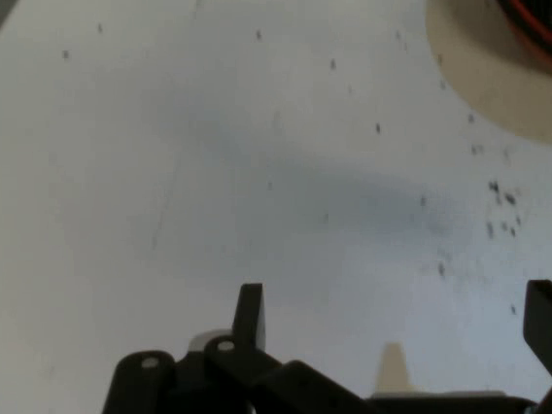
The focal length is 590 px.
From where this photo was taken, how far away is point x=171, y=194? 329 millimetres
How far from point x=272, y=138 is point x=171, y=194? 65 millimetres
i need the depth for point x=272, y=138 334 millimetres
Find the depth of point x=188, y=229. 322 millimetres
Tell me the distance from the viewpoint to point x=52, y=16. 371 millimetres
Let me know the depth of point x=361, y=67. 342 millimetres
Depth of point x=14, y=275 from the viewer? 323 millimetres
From the camera, how far is point x=436, y=69? 338 millimetres
